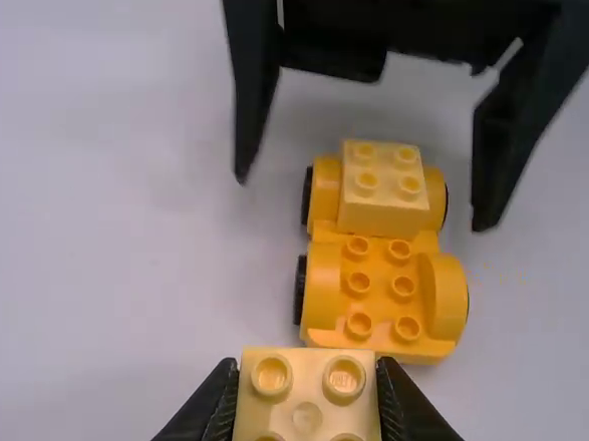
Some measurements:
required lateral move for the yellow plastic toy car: Right
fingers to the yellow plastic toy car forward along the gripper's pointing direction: 51 mm
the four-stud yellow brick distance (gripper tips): 10 mm
